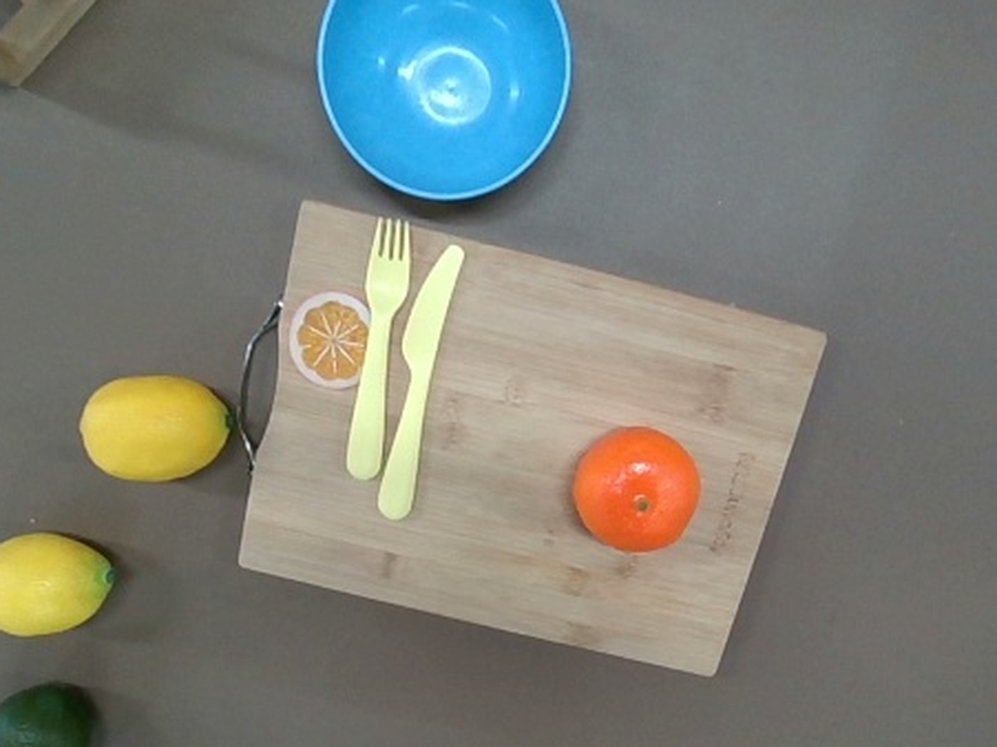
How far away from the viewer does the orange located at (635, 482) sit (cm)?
Around 49.2 centimetres.
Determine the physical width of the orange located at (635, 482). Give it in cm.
Around 7.2 centimetres.
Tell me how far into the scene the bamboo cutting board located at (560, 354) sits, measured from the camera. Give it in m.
Around 0.530 metres.
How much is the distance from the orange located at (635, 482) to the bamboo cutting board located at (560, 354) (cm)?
Around 9.7 centimetres.
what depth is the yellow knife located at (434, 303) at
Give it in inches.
Around 20.5 inches.
